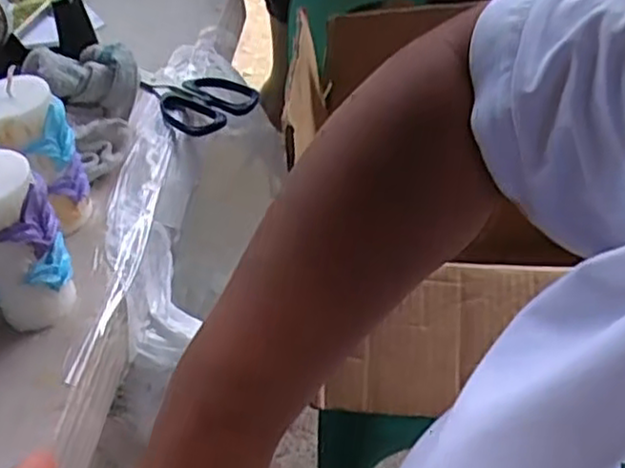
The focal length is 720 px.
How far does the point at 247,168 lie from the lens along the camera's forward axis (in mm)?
717

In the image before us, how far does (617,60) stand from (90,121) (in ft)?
1.361

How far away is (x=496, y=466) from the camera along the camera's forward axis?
208 mm

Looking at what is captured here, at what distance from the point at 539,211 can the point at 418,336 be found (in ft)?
1.041

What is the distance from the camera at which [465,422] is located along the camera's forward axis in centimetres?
22.2

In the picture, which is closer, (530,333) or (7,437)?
(530,333)

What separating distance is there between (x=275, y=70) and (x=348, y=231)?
34.58 inches

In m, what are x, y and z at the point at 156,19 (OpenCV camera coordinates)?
(-0.167, -0.231, 0.762)

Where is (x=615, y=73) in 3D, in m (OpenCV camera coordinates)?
(0.107, -0.056, 0.257)

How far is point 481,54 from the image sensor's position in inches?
11.80

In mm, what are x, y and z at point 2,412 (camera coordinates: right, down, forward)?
(-179, 103, 407)

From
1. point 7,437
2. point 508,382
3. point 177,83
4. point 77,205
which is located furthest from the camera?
point 177,83

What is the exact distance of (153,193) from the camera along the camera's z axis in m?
0.545

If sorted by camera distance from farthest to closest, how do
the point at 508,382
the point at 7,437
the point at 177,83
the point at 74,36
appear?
the point at 177,83
the point at 74,36
the point at 7,437
the point at 508,382

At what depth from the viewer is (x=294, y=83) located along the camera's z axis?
60.3 cm

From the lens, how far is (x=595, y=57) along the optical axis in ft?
0.855

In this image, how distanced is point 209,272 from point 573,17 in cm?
56.9

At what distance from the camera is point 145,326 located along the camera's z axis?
1.660 ft

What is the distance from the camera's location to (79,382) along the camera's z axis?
0.429 m

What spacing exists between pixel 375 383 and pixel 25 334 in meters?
0.280

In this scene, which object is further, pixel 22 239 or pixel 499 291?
pixel 499 291

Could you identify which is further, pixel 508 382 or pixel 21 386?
pixel 21 386

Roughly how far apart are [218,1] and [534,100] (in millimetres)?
568
